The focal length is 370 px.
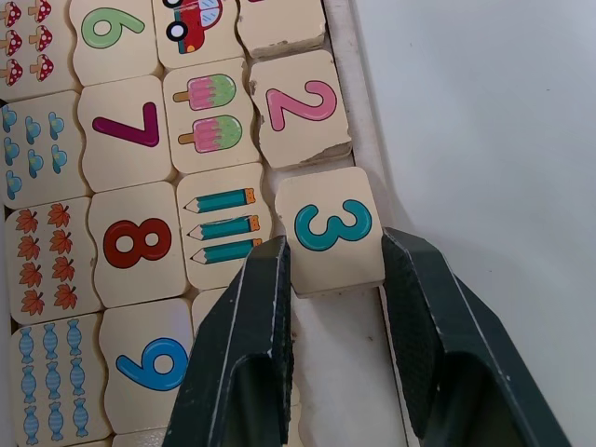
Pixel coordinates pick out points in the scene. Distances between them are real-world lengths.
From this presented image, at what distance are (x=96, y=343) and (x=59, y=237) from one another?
3.6 centimetres

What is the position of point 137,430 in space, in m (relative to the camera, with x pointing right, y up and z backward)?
(-0.050, -0.063, -0.111)

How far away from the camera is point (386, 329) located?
11.5 cm

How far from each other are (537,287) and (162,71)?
146mm

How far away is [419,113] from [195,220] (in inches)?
3.28

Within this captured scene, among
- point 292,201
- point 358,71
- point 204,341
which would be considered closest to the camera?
point 204,341

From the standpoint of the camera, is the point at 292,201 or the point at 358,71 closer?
the point at 292,201

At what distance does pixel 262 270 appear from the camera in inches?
3.09

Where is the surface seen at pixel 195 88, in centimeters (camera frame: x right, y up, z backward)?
(-3.5, 4.5, -12.3)

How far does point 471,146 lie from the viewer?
12.4 cm

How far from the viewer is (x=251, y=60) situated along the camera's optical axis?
0.13 metres

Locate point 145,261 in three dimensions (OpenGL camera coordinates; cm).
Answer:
(-4.9, -1.2, -11.6)

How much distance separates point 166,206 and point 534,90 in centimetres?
13.2

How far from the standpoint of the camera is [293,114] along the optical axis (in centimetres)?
11.8

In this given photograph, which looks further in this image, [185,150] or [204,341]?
[185,150]

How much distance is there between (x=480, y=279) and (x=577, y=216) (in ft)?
0.13

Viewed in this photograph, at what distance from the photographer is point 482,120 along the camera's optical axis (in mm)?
126

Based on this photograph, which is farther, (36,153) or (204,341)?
(36,153)

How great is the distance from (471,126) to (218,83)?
87mm

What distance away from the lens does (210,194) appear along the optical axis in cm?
11.8

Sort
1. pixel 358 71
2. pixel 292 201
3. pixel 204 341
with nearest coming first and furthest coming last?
pixel 204 341 → pixel 292 201 → pixel 358 71

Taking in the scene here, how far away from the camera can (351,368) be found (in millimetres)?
115

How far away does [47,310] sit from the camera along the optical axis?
0.12 meters
